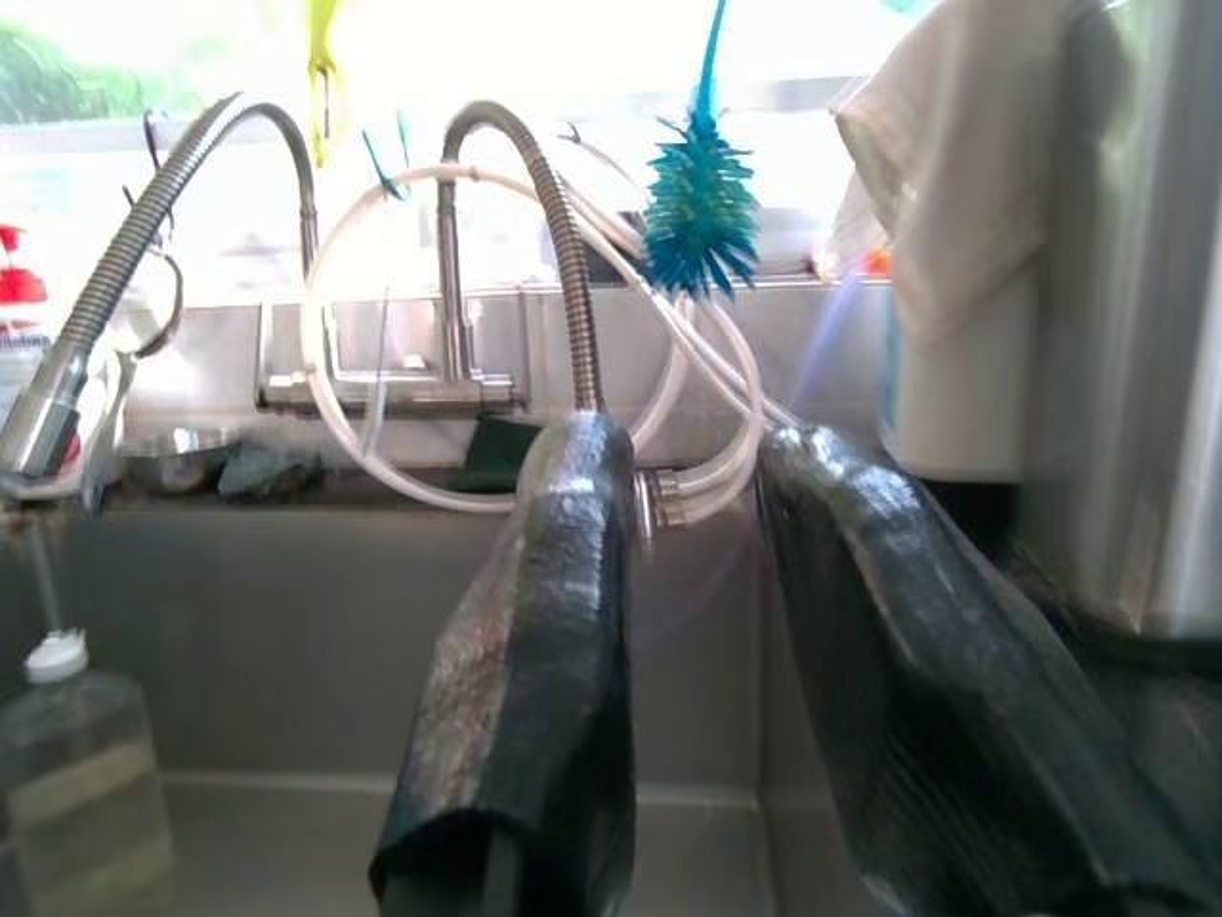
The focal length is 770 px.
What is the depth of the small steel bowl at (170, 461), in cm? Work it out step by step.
Physical size ~ 7.4 cm
Edges: (125, 461), (226, 461)
Apparent size = 226 - 125 = 101 px
Depth = focal length * physical size / apparent size = 770 * 7.4 / 101 = 56.4 cm
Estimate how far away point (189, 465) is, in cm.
53.1
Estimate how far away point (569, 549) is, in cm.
6.5
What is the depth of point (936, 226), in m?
0.346
